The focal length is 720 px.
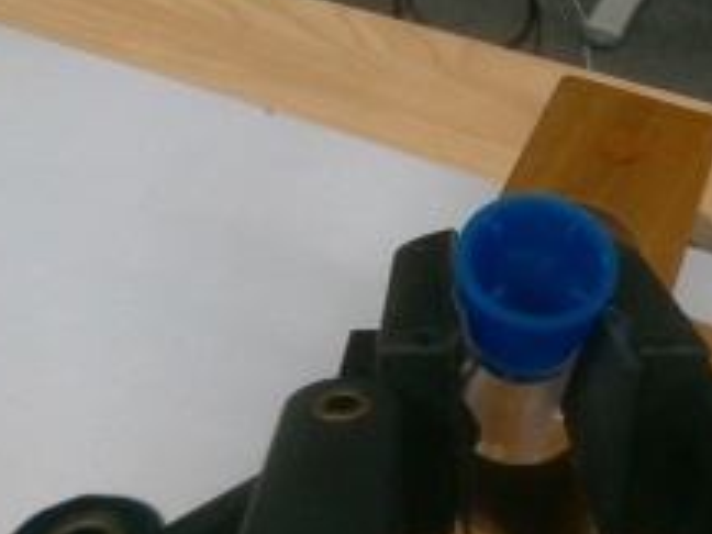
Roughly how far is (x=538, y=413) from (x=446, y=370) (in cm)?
2.6

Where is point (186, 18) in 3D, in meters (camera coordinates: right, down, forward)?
(-0.081, -0.121, 0.357)

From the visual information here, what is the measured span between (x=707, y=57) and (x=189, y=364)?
128.5 cm

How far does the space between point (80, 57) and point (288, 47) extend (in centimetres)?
8.8

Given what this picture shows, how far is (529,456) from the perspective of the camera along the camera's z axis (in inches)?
4.09

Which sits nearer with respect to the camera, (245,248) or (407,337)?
(407,337)

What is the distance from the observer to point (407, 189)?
24.9 cm

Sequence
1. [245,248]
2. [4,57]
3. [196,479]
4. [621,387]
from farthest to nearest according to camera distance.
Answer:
[4,57] → [245,248] → [196,479] → [621,387]

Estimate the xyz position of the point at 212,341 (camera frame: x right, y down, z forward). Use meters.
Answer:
(-0.042, 0.022, 0.221)

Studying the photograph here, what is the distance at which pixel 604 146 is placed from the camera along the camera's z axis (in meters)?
0.136

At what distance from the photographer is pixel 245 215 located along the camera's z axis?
0.818ft

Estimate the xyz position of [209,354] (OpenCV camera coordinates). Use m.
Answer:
(-0.042, 0.026, 0.218)

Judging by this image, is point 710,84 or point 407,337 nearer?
point 407,337

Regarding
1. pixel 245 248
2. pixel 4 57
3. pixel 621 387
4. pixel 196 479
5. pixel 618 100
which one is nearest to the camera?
pixel 621 387

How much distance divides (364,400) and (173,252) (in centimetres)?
18.3

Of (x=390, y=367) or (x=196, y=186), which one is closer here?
(x=390, y=367)

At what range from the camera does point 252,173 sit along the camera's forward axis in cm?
26.1

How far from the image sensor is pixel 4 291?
0.240 meters

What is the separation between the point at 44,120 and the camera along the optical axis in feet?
0.945

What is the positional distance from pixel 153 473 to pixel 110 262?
7.6cm

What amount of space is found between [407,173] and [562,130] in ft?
0.380

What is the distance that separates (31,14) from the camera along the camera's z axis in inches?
14.43

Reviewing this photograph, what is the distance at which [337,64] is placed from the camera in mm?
326
